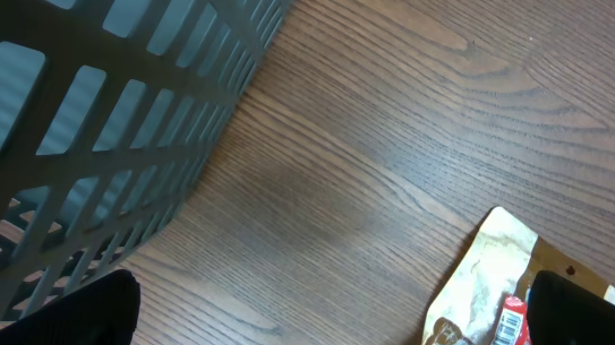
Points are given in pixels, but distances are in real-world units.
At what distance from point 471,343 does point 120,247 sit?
0.264m

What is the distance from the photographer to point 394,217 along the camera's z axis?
30.3 cm

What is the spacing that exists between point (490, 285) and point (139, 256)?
0.293 metres

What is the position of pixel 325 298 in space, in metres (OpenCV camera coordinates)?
(0.016, 0.106, 0.314)

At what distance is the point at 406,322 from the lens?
1.012 ft

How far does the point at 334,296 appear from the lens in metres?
0.313

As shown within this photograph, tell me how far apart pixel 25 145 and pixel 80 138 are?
0.066ft

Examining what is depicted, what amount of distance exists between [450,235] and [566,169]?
0.359 feet

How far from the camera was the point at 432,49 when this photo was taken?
0.292m

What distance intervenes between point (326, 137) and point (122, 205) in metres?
0.174

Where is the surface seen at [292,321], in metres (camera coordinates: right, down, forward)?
(-0.012, 0.127, 0.318)

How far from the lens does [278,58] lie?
304 millimetres

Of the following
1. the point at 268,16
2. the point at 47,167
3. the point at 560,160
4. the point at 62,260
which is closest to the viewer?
the point at 47,167

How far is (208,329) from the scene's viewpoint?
0.325 meters

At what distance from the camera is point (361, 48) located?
0.974 ft

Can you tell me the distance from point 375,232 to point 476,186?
0.299 ft

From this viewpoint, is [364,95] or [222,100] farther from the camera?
[364,95]

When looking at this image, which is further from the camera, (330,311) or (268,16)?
(330,311)

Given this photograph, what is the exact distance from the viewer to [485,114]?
29.1cm

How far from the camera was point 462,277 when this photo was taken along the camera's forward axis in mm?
290

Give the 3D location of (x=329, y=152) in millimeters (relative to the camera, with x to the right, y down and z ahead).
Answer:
(18, -17, 305)

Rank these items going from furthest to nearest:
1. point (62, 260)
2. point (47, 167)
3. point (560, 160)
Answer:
1. point (560, 160)
2. point (62, 260)
3. point (47, 167)

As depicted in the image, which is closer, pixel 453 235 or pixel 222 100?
pixel 222 100
